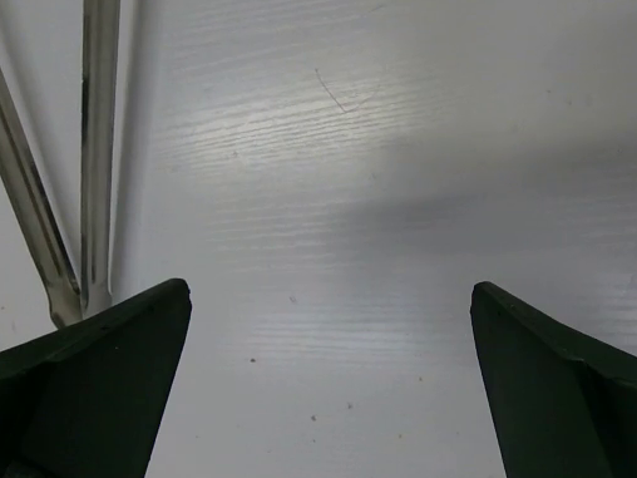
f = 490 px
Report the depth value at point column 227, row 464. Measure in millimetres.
285

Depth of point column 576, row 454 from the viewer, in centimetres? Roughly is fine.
8

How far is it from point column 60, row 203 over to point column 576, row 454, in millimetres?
271

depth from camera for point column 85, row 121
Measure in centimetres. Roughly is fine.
24

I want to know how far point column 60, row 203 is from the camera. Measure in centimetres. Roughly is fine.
27

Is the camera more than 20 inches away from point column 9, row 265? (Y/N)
N.

